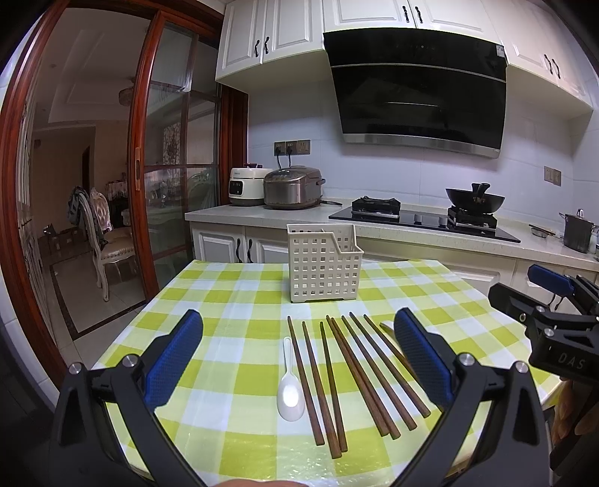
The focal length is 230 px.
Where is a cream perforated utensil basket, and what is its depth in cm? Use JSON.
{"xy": [324, 262], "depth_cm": 44.2}
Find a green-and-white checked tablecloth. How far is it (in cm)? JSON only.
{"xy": [232, 300], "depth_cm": 47.2}
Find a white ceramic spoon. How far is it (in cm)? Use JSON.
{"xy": [290, 393], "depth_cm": 23.1}
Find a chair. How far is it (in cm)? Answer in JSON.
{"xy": [105, 240], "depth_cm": 173.3}
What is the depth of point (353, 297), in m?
0.474
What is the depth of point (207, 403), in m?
0.219
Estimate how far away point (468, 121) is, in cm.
79.0
